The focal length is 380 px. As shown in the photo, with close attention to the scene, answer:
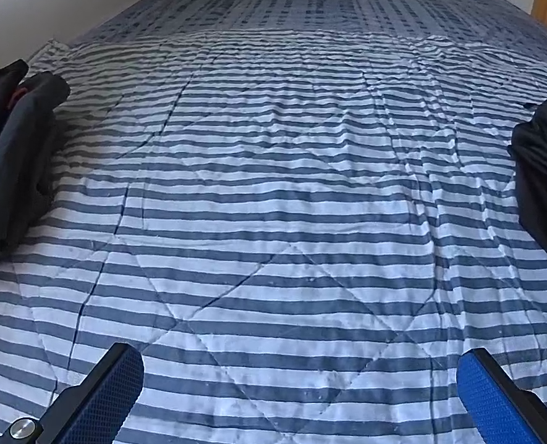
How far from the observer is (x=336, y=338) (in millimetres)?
252

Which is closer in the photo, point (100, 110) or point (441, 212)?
point (441, 212)

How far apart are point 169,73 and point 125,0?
27.44 inches

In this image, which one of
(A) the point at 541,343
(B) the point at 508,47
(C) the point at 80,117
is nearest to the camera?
(A) the point at 541,343

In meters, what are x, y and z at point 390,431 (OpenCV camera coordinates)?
(0.071, 0.130, 0.203)

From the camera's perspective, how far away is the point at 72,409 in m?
0.07

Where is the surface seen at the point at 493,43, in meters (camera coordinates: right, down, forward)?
(0.504, -0.425, 0.716)

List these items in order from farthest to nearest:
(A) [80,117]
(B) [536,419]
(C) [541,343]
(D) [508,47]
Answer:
1. (D) [508,47]
2. (A) [80,117]
3. (C) [541,343]
4. (B) [536,419]

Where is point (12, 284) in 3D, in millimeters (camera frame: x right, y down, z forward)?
(-240, 54, 287)

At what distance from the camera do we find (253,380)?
0.23 meters

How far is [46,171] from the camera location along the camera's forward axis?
0.37m

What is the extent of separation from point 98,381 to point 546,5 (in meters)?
1.68

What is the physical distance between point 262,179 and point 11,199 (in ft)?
0.81

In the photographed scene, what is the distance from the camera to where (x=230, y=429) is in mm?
211

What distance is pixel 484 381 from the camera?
8.8 centimetres

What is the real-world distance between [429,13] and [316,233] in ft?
2.92

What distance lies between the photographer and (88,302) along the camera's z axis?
0.28 meters

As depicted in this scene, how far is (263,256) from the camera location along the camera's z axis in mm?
304

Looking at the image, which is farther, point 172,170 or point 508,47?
point 508,47

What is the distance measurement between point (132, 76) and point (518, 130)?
571mm

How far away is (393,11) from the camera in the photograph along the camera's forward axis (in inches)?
33.80

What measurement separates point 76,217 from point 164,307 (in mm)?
148
